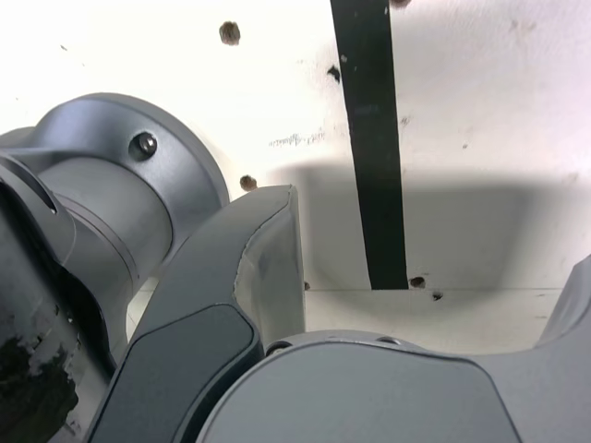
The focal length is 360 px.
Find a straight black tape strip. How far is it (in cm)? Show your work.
Pixel: (372, 138)
Edges: (351, 146), (398, 141)
Size in pixels = √((398 − 351)² + (146 − 141)²) = 47 px
Actual size ≈ 2.0 cm
Distance = focal length × actual size ÷ size in pixels = 360 × 2.0 ÷ 47 = 15.3 cm
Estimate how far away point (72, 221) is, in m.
0.125
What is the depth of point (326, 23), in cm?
13.3
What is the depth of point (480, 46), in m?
0.127
